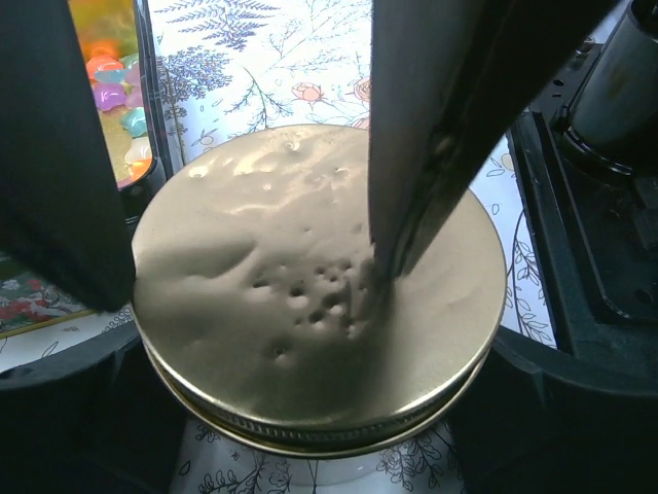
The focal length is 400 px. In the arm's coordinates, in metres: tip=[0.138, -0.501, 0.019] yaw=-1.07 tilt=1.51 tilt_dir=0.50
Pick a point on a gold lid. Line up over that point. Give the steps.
Gold lid: at (252, 246)
Spot straight below the gripper: (317, 299)
Gap right in the picture ~ -0.015 m
Gap up in the picture ~ -0.023 m (measured parallel to the ground, though from here the point appears above the landing spot)
Picture right, in the arm's axes = (cos(yaw), sin(yaw)) = (cos(-1.07), sin(-1.07)) = (0.480, -0.877)
Picture up, in the arm's axes = (-sin(yaw), cos(yaw)) = (0.877, 0.480)
Move = gap right * picture right + gap up * picture up = -0.015 * (0.480, -0.877) + (-0.023) * (0.877, 0.480) = (-0.027, 0.002) m
Target = tip + move = (0.138, -0.501) + (-0.027, 0.002) = (0.111, -0.499) m
Length of the move = sqrt((-0.027)**2 + 0.002**2) = 0.027 m
Lined up to begin with (within 0.02 m)? 0.027 >= 0.02, so no
